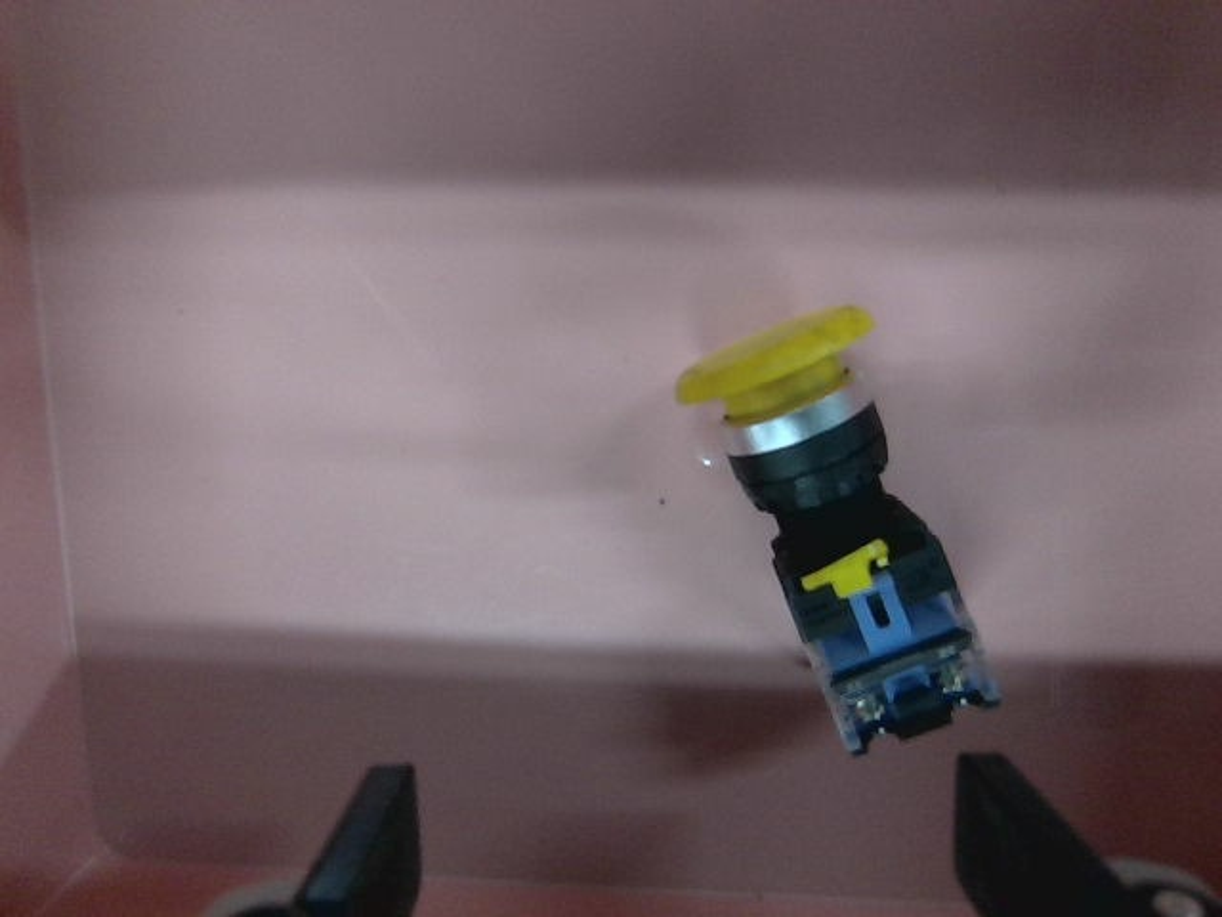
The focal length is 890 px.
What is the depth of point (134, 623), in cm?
20.7
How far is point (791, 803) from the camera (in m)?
0.20
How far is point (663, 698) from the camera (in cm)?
20.2
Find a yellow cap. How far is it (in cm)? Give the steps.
Pixel: (783, 367)
Opposite edges: (703, 402), (868, 332)
Size in pixels = sqrt((868 - 703)^2 + (402 - 332)^2) = 179 px
Actual size: about 3.1 cm
Depth = focal length * actual size / size in pixels = 890 * 3.1 / 179 = 15.4 cm
